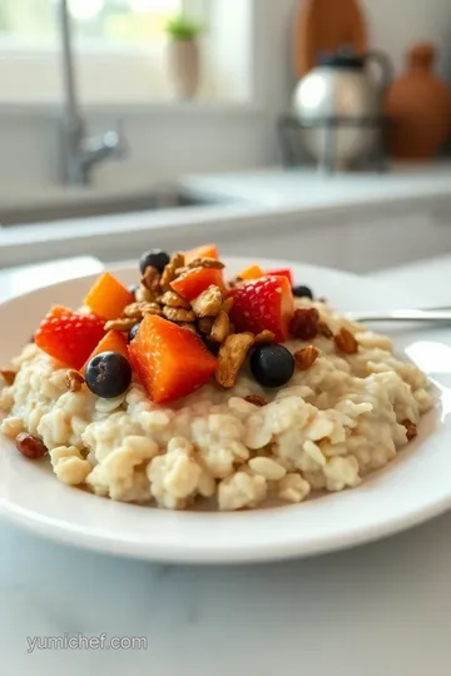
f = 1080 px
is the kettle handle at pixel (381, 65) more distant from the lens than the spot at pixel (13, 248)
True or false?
true
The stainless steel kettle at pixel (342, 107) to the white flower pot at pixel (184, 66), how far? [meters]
0.33 meters
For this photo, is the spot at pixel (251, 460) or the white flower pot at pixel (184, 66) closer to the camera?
the spot at pixel (251, 460)
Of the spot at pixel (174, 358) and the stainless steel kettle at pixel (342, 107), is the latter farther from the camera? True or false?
true
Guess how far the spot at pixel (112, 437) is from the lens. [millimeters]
950 millimeters
